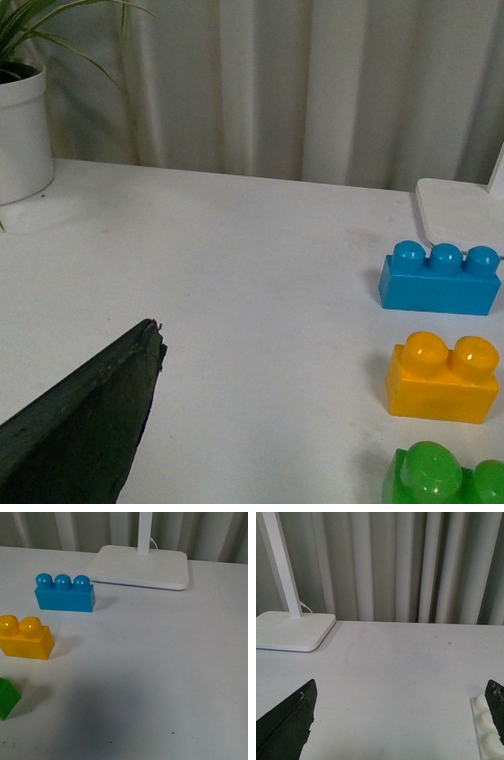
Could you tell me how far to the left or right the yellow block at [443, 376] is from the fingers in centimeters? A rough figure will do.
Right: 9 centimetres
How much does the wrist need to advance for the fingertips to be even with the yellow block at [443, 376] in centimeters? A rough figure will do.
About 11 centimetres
